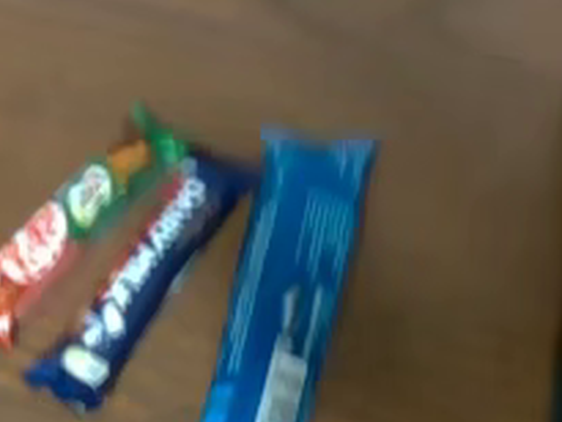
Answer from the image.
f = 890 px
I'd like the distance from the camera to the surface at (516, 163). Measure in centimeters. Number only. 47.1
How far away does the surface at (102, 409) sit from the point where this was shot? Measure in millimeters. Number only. 393
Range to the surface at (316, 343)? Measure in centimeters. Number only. 38.3
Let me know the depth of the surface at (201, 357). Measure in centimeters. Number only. 40.9
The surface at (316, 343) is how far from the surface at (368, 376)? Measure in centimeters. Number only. 4.3
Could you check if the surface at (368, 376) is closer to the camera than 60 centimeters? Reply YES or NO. YES
